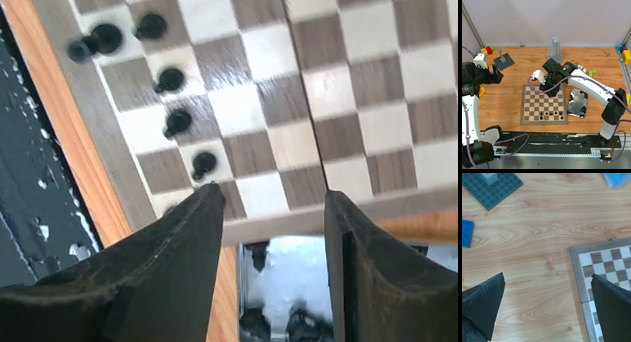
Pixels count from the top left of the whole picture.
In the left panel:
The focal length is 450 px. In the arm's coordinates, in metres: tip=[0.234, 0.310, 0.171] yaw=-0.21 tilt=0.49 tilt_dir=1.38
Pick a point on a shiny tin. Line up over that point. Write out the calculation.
Shiny tin: at (290, 274)
Spot straight below the gripper: (284, 91)
Gap right in the picture: about 0.000 m
Gap up in the picture: about -0.159 m
Picture right, in the arm's axes = (cos(yaw), sin(yaw)) = (cos(-0.21), sin(-0.21)) = (0.978, -0.208)
Picture up, in the arm's axes = (-sin(yaw), cos(yaw)) = (0.208, 0.978)
Move = gap right * picture right + gap up * picture up = 0.000 * (0.978, -0.208) + (-0.159) * (0.208, 0.978) = (-0.033, -0.156) m
Target = tip + move = (0.234, 0.310) + (-0.033, -0.156) = (0.201, 0.154) m
Distance to move = sqrt((-0.033)^2 + (-0.156)^2) = 0.159 m
Lined up to begin with (within 0.02 m)? 0.159 >= 0.02, so no
